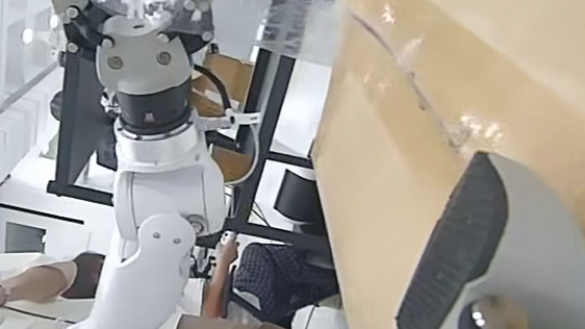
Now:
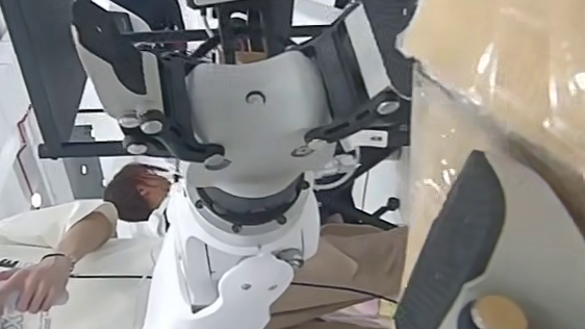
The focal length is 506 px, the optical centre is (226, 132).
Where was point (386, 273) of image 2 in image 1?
out of view
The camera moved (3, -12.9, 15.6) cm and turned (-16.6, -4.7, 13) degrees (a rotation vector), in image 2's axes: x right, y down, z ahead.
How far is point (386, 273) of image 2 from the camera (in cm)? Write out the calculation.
Same point in image 1: out of view, so can't triangulate
Depth ≈ 84.9 cm
